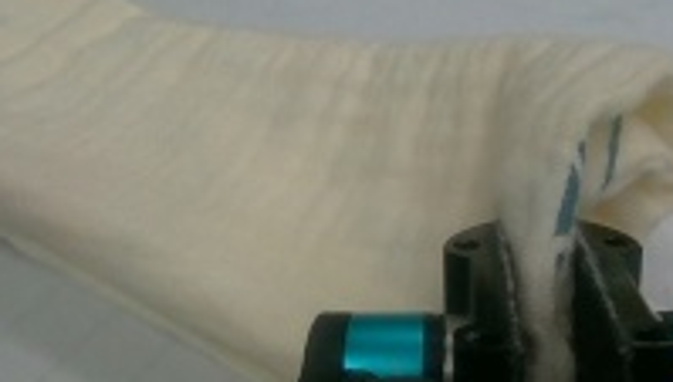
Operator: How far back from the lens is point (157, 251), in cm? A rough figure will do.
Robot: 18
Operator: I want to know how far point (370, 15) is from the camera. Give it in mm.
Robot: 253
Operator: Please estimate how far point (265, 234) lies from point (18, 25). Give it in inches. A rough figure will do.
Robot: 4
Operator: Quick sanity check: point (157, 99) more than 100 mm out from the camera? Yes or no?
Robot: Yes.
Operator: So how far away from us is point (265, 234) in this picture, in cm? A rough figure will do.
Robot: 17
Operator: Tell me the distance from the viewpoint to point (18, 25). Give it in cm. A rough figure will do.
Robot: 23
